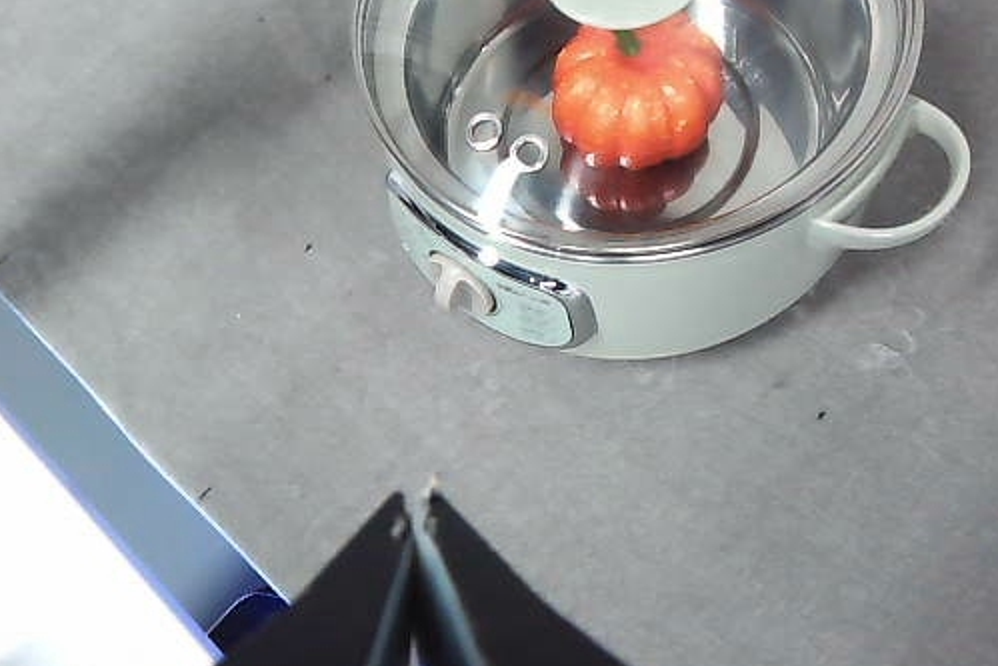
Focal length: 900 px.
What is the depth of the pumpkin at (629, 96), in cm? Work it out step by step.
Actual size ≈ 7.8 cm
Opposite edges: (553, 107), (723, 83)
Size in pixels = √((723 - 553)² + (107 - 83)²) = 172 px
Distance from the camera = focal length · actual size / size in pixels = 900 · 7.8 / 172 = 40.8 cm
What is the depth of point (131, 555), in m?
0.50
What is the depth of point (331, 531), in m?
0.48
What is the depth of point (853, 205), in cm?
36.7
